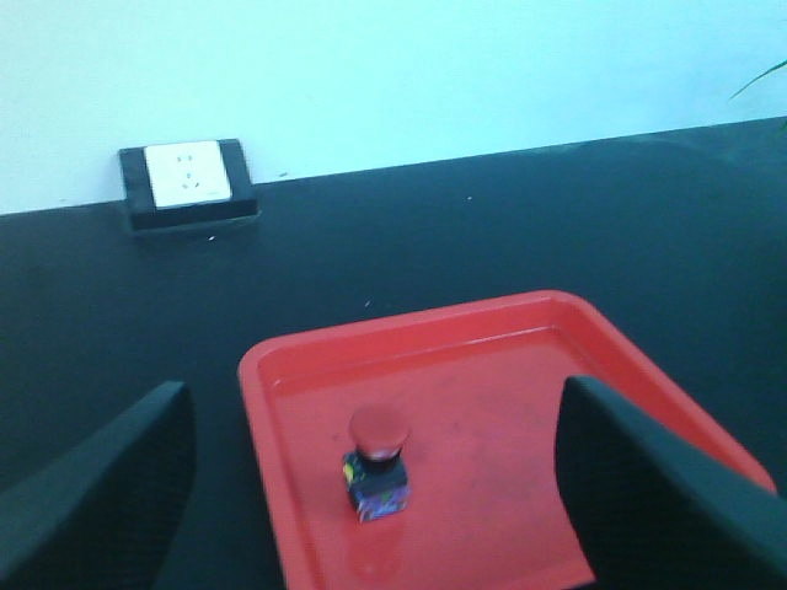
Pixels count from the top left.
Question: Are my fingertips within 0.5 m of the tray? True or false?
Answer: True.

